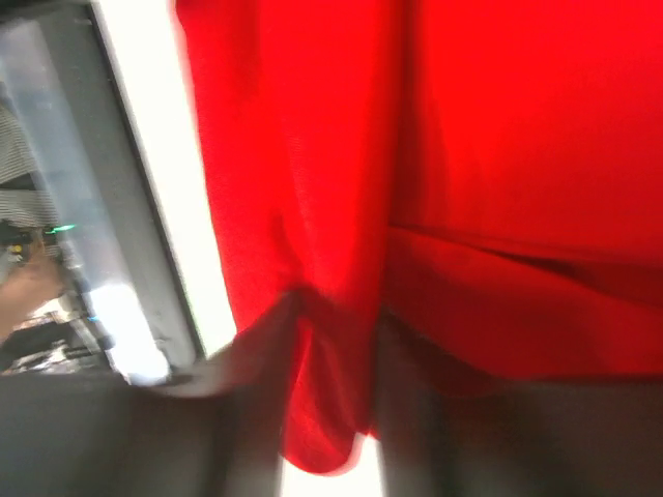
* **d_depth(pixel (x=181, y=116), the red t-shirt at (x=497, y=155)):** 5 inches
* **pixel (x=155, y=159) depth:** 10 inches
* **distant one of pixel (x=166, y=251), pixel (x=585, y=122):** Pixel (x=166, y=251)
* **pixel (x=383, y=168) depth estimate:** 4 inches
